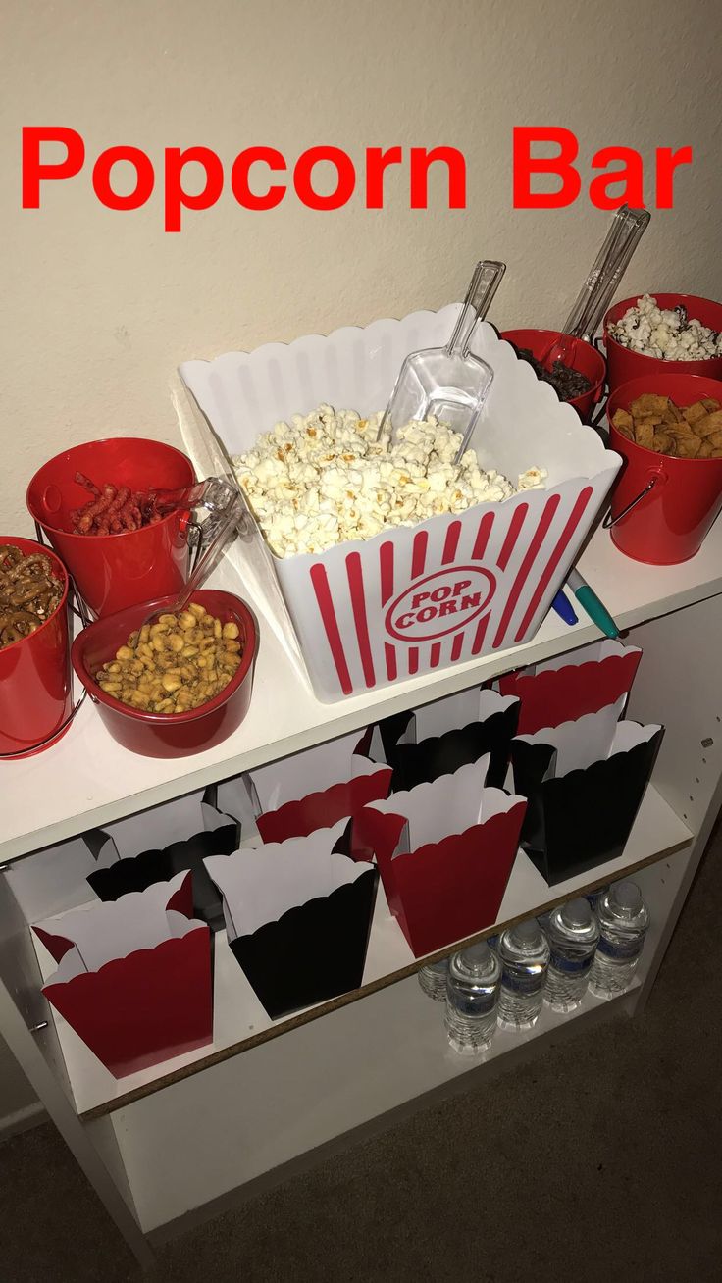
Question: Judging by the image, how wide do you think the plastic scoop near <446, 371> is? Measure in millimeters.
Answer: about 63 mm

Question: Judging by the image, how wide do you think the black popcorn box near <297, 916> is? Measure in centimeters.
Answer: about 11.6 cm

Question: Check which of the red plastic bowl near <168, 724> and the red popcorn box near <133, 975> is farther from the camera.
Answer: the red popcorn box

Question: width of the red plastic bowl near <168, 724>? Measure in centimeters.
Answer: about 10.8 cm

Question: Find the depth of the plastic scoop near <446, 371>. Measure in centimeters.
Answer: about 82.3 cm

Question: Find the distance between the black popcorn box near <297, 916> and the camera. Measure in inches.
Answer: about 33.1 in

